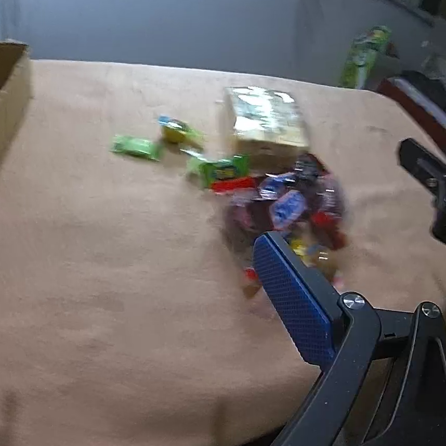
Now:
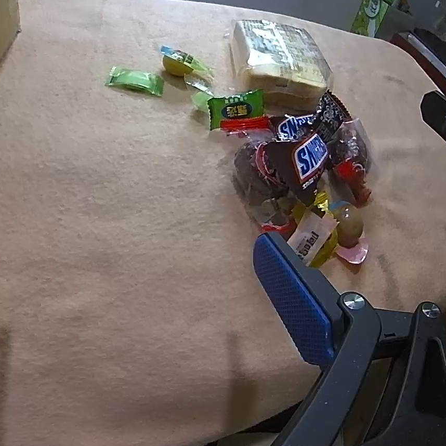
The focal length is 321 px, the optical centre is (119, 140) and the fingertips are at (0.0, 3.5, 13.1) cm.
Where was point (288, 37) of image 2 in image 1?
[274, 102]
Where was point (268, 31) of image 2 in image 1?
[255, 97]
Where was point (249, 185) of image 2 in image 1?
[234, 236]
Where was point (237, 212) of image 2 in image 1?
[225, 258]
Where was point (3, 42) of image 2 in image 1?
[19, 107]
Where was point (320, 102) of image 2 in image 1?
[298, 161]
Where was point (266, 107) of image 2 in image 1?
[251, 168]
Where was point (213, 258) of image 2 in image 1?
[205, 297]
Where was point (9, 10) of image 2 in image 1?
[25, 79]
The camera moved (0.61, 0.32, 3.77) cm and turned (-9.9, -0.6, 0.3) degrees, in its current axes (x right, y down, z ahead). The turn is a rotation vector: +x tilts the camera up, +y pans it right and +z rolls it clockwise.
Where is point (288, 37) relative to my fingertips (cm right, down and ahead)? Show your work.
Same point in image 1: (274, 102)
Lens distortion: too large to triangulate
Depth ~ 27.5 cm
Right of the camera ~ 16.9 cm
Down from the camera ~ -10.3 cm
From the fingertips = (right, down, depth) - fingertips = (16.9, -10.3, 27.5) - (0.0, 3.5, 13.1) = (16.9, -13.8, 14.4) cm
Between the fingers? no
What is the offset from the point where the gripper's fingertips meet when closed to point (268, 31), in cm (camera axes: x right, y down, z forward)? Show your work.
Same point in image 1: (255, 97)
Lens distortion: too large to triangulate
Depth ~ 28.8 cm
Right of the camera ~ 15.2 cm
Down from the camera ~ -11.2 cm
From the fingertips = (right, down, depth) - fingertips = (15.2, -11.2, 28.8) - (0.0, 3.5, 13.1) = (15.2, -14.7, 15.7) cm
Between the fingers? no
